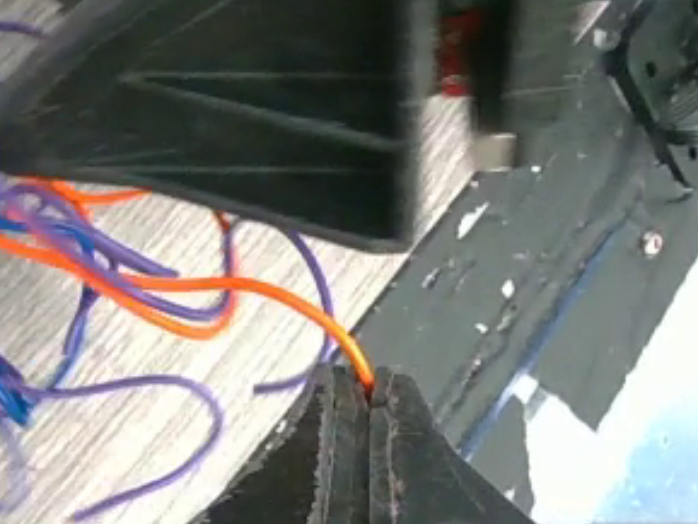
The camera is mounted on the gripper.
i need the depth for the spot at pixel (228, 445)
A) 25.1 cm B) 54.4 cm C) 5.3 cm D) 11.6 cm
A
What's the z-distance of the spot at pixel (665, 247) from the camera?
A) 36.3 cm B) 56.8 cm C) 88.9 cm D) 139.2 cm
A
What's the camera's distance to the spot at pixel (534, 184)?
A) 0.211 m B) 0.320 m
B
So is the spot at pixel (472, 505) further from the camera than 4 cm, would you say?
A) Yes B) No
A
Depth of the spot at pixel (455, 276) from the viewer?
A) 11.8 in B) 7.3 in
A
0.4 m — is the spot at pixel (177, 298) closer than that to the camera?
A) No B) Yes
B
